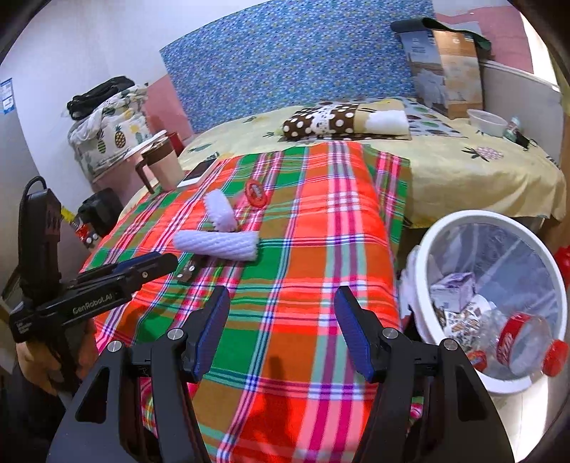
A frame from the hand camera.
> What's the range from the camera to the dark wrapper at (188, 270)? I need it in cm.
26.3 cm.
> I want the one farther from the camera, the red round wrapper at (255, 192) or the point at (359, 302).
The red round wrapper at (255, 192).
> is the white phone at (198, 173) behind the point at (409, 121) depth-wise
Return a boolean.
False
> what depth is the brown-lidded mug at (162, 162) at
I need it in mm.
478 mm.
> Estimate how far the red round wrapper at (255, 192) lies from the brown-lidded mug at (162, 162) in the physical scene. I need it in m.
0.320 m.
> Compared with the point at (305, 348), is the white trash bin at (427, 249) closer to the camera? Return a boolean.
False
